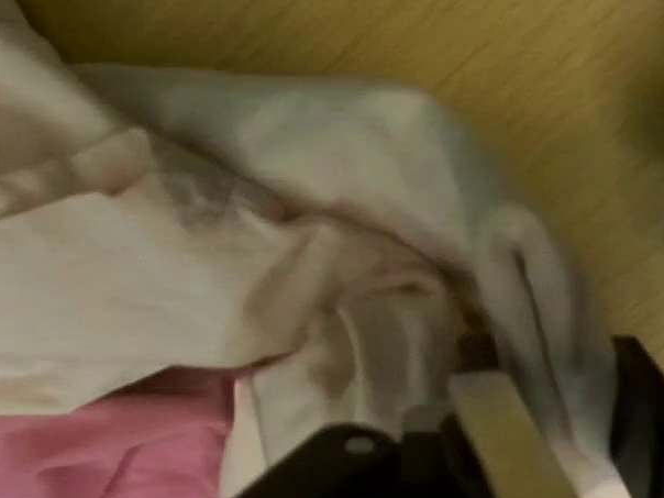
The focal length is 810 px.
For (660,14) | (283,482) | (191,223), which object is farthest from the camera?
(660,14)

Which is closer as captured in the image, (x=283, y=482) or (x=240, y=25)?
(x=283, y=482)

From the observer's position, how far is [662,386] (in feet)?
0.46

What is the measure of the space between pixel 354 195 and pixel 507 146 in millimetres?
80

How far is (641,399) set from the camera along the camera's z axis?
14.5 cm

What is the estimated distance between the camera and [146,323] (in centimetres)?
18.5

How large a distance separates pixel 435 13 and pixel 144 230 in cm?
11.2

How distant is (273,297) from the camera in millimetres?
182

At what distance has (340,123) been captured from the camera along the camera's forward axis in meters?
0.19

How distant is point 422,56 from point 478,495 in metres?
0.17

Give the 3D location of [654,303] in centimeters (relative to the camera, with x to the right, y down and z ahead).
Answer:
(10.8, 1.8, 26.1)

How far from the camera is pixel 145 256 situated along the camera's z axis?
18.0 cm

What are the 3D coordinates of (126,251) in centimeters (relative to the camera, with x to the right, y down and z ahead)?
(-4.4, 0.1, 18.0)

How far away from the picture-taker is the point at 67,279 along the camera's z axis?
0.603ft

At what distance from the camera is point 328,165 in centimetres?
18.7

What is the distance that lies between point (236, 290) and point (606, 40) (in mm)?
135

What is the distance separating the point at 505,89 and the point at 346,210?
82mm

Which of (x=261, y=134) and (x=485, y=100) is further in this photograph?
(x=485, y=100)

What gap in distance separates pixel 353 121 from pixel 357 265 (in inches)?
1.30

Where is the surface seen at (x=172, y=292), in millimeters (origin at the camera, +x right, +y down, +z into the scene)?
(-35, 10, 182)

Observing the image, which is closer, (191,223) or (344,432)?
(344,432)

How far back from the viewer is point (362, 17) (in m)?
0.24

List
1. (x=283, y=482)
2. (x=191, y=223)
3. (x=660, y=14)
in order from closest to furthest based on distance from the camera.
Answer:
(x=283, y=482) < (x=191, y=223) < (x=660, y=14)
